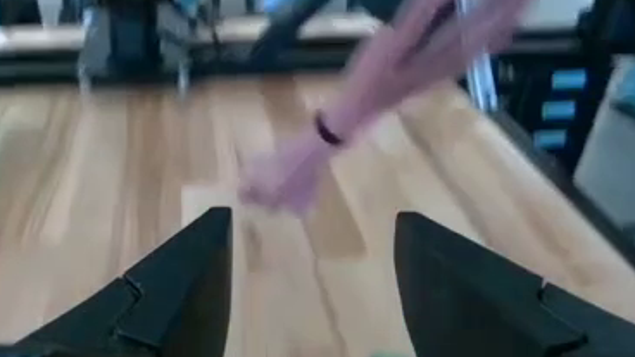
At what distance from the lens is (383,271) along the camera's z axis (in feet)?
1.320

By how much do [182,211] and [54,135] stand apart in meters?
0.179

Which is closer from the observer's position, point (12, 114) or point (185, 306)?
point (185, 306)

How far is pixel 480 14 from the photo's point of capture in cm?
16.3

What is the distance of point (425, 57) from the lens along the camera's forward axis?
6.77 inches

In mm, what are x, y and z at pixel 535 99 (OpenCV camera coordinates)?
(283, -105, 751)

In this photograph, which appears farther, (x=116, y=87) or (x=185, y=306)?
(x=116, y=87)

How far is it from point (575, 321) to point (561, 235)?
1.358 feet

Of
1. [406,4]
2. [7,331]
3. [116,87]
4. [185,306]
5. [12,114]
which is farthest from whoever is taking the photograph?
[116,87]

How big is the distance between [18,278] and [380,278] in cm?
24.9

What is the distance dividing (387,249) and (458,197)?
0.096 metres

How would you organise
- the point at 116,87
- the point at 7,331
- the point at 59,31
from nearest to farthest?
1. the point at 7,331
2. the point at 116,87
3. the point at 59,31

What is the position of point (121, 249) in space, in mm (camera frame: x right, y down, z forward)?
(-143, 51, 399)

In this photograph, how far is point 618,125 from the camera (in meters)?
2.575

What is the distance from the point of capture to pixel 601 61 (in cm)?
74.1

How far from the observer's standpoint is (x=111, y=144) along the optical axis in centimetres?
51.3

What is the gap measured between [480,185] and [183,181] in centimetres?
25.6

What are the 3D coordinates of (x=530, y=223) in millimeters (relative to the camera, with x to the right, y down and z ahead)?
(167, 35, 459)

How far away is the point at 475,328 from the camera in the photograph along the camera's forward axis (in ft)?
0.256

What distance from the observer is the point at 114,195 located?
1.475 feet

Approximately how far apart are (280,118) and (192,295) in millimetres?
511

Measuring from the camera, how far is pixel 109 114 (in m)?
0.556

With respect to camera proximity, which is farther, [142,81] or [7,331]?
[142,81]
